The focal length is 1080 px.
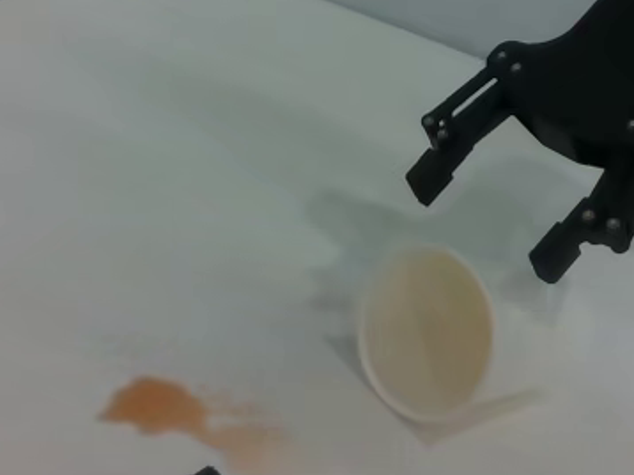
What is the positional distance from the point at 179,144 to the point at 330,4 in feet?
1.174

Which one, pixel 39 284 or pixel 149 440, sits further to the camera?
pixel 39 284

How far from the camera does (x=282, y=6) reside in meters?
0.876

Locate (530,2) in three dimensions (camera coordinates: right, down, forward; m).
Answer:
(0.172, -0.190, 0.869)

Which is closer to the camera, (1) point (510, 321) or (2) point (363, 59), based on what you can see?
(1) point (510, 321)

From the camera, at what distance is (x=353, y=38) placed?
2.804ft

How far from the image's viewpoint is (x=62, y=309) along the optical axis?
1.453 feet

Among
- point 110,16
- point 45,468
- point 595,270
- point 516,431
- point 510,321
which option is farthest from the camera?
point 110,16

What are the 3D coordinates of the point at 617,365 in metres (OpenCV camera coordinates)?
(0.145, 0.062, 0.532)

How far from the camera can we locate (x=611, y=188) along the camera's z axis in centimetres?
46.3

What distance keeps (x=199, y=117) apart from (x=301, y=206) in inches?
4.02

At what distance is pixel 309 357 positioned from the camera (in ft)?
1.523

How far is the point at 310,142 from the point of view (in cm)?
65.7

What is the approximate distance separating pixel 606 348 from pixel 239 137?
9.41 inches

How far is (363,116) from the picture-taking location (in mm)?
719

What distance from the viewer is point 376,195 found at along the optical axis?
61.9 cm

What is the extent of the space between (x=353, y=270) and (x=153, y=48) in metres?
0.262
